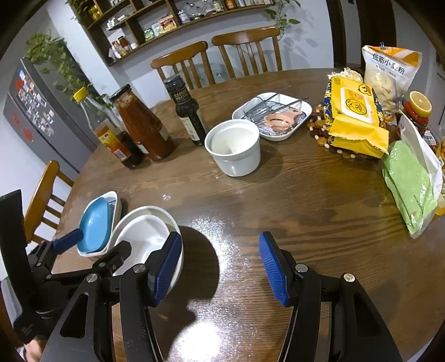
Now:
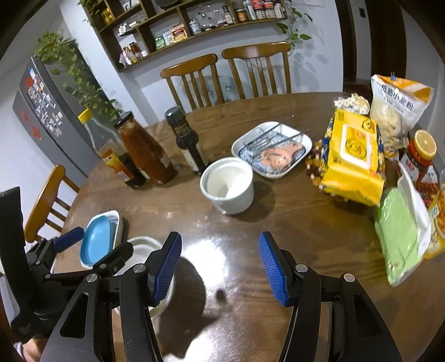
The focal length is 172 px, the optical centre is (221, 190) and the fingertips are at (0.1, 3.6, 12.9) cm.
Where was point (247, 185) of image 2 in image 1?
[254, 142]
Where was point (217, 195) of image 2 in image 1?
[224, 152]
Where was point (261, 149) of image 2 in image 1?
[262, 116]
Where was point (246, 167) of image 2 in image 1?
[251, 127]
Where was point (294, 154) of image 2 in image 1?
[295, 119]
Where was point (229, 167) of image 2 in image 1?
[233, 128]
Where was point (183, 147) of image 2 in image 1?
[183, 115]
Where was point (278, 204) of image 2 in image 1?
[287, 163]
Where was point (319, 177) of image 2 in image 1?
[324, 137]
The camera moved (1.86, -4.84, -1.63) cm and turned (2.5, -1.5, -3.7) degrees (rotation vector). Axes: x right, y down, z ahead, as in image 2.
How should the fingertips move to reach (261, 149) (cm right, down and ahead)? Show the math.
In image 1: (262, 116)
Lens distortion: too large to triangulate
Estimated depth ~ 35.2 cm
Right of the camera ~ 8.7 cm
Down from the camera ~ -8.6 cm
From the fingertips = (right, down, depth) - fingertips = (8.7, -8.6, 35.2) - (0.1, 3.6, 12.9) = (8.6, -12.2, 22.3) cm
Is that point where the fingertips would close? no
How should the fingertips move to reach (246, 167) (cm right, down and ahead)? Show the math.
In image 1: (251, 127)
Lens distortion: too large to triangulate
Estimated depth ~ 27.4 cm
Right of the camera ~ 4.1 cm
Down from the camera ~ -3.8 cm
From the fingertips = (right, down, depth) - fingertips = (4.1, -3.8, 27.4) - (0.1, 3.6, 12.9) = (4.0, -7.4, 14.5) cm
Is that point where the fingertips would close? no
